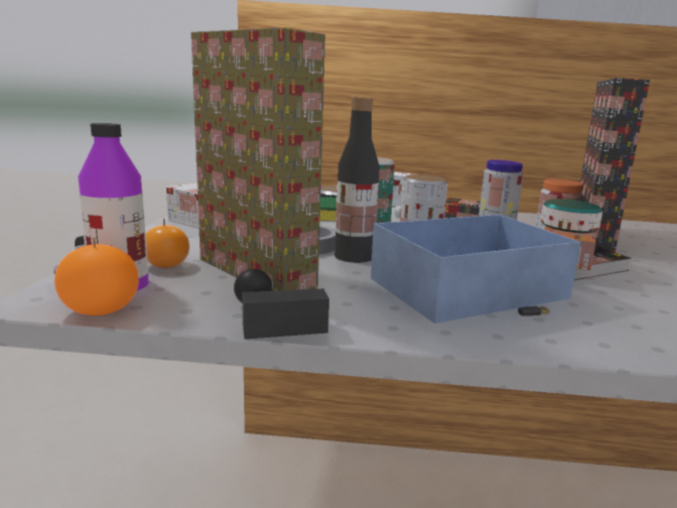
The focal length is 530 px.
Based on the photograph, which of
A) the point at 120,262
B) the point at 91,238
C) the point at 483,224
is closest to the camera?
the point at 120,262

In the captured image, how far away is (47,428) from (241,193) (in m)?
1.41

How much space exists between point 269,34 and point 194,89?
17.2cm

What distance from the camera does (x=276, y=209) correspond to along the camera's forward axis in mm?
602

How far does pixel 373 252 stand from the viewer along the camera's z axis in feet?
2.29

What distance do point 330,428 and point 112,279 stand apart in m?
1.21

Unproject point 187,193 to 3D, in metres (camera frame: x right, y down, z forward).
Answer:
(-0.250, -0.102, 0.910)

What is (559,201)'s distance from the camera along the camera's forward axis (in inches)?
30.99

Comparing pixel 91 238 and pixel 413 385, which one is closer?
pixel 91 238

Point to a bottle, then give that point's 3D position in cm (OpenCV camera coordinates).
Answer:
(113, 198), at (-24.4, -6.1, 59.8)

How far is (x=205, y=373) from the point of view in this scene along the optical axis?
2.00 m

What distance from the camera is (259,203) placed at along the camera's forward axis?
0.62 metres

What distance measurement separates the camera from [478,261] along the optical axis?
1.898ft

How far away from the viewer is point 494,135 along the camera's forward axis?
1307 millimetres

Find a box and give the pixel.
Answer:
(260, 151)

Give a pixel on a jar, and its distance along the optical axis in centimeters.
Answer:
[502,188], 94.7 centimeters

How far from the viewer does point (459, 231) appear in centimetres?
74.9

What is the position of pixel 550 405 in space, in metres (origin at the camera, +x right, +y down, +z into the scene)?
(0.622, 0.445, 1.503)

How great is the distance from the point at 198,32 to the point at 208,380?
1517 millimetres

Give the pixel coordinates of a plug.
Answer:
(533, 310)
